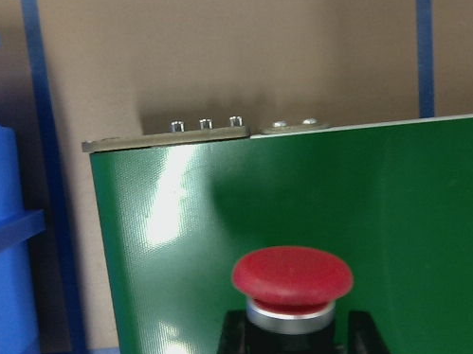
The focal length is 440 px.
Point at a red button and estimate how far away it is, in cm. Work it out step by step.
Pixel: (289, 280)
Endpoints: (232, 280), (352, 280)
Apparent size = 352 − 232 = 120 px
Physical size ≈ 4.2 cm
Depth = focal length × physical size / apparent size = 440 × 4.2 / 120 = 15.4 cm
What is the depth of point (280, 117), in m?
0.270
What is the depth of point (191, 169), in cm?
20.5
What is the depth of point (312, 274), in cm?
15.0
